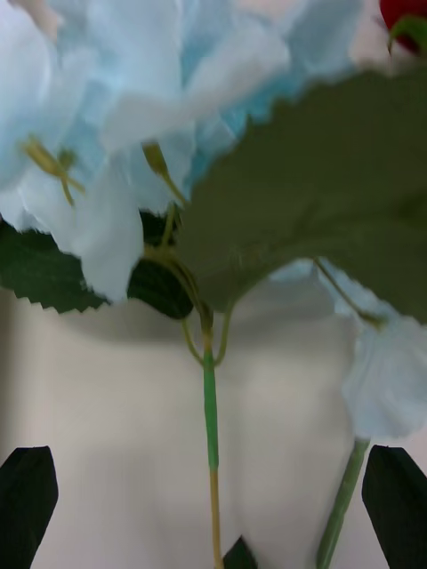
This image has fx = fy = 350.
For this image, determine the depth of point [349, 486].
Maybe 17.1 cm.
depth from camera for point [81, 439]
Maybe 16.3 cm.
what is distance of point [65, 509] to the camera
The camera is 16.4 cm from point [65, 509].
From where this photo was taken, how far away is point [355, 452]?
Looks like 17.2 cm.
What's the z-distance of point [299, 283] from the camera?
16.8 cm.
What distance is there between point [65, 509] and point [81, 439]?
~3.5 cm
